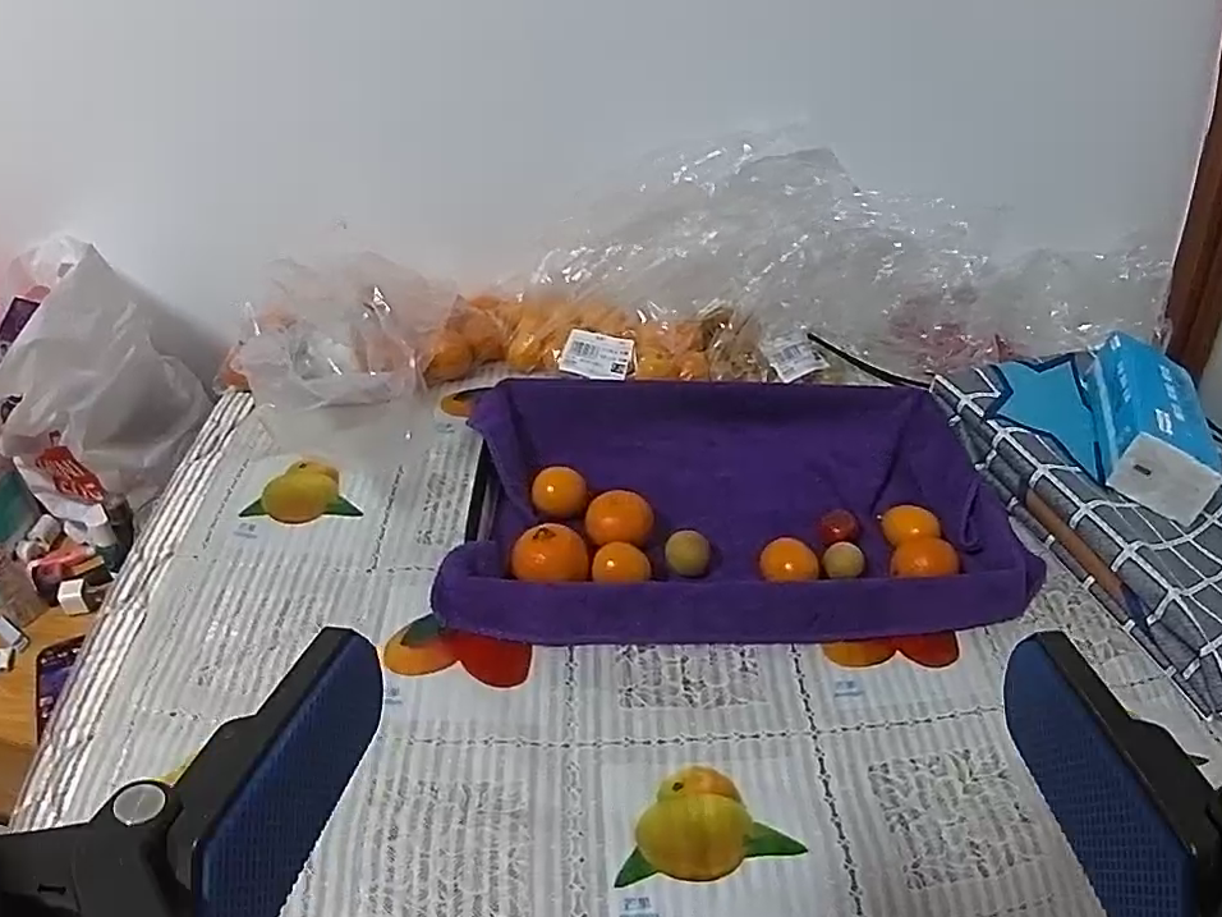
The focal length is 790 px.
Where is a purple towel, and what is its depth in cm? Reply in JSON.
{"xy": [745, 466], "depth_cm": 55.5}
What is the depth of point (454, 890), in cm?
28.6
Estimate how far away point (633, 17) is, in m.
0.59
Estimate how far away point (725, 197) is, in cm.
66.4
